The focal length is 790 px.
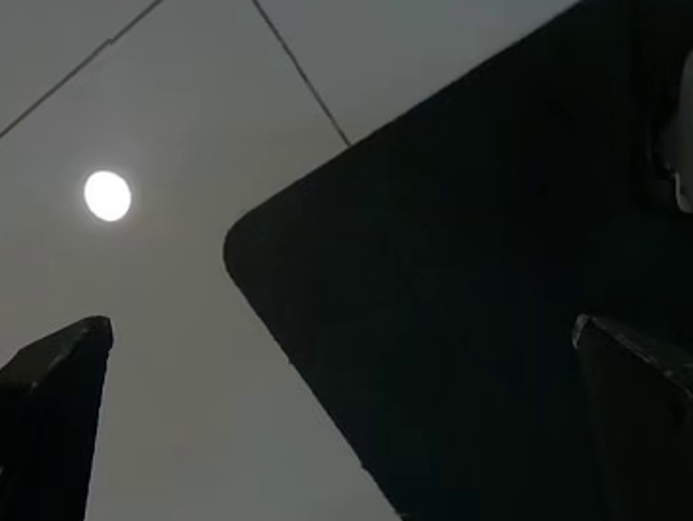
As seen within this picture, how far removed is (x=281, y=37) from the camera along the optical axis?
703mm

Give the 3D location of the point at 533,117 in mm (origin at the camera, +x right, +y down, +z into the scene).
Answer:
(145, -112, 627)

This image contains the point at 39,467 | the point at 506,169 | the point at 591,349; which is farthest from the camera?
the point at 506,169

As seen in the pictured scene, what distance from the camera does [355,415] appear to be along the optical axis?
744 mm

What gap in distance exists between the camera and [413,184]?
2.186 feet

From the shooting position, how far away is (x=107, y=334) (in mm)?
109

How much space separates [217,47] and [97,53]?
0.422ft

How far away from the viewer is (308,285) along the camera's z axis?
0.714m

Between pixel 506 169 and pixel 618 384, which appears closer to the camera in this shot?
pixel 618 384

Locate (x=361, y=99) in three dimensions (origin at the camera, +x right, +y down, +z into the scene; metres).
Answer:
(0.012, -0.137, 0.675)

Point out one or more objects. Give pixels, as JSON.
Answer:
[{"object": "black mat", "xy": [512, 351]}]

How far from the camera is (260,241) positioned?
0.725 meters

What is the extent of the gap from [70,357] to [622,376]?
6.8cm

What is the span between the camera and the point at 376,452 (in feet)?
2.480

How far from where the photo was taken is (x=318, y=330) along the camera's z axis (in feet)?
2.373

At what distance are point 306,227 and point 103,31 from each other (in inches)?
10.92

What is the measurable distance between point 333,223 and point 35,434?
0.621 metres
